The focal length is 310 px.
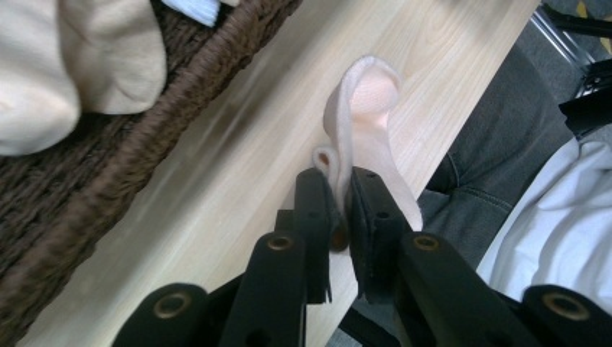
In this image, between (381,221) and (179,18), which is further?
(179,18)

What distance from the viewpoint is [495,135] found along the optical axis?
15.74 inches

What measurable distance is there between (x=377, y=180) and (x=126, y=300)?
0.193m

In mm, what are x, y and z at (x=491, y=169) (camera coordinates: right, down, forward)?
(242, -5, 408)

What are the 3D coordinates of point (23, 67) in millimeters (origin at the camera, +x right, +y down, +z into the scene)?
(-138, -52, 152)

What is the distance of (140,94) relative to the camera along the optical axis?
0.187 meters

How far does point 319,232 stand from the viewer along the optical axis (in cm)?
8.1

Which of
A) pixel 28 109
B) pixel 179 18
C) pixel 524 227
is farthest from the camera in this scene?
pixel 524 227

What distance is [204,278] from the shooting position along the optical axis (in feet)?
0.716

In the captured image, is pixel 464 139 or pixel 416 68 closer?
pixel 416 68

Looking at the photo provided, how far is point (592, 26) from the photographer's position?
1.131 metres

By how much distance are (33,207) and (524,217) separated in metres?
0.459

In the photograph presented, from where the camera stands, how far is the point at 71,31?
164mm

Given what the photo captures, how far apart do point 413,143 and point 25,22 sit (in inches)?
9.98

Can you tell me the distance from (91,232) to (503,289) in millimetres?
403

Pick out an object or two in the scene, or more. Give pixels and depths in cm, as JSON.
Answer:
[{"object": "sock", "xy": [364, 145], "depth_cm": 15.1}]

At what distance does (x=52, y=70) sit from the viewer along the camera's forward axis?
14.8 cm

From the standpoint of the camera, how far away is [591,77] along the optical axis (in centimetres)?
126.9
